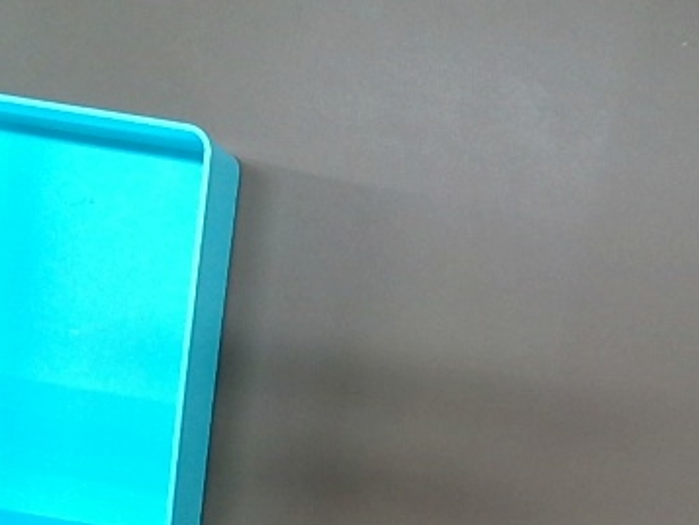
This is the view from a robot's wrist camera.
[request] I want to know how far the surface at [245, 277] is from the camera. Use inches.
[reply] About 22.4 inches from the camera.
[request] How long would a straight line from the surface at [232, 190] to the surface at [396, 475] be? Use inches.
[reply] About 9.4 inches.
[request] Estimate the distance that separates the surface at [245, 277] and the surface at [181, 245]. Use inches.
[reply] I get 2.1 inches.
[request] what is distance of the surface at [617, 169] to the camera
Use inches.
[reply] That's 20.8 inches.
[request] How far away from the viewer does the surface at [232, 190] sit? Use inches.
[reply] 21.2 inches.
